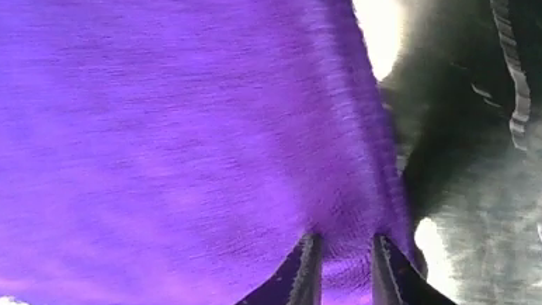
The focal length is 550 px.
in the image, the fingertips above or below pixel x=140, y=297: above
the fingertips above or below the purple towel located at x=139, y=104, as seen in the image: below
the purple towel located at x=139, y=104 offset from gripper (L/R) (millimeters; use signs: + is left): 55
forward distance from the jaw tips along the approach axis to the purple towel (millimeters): 27
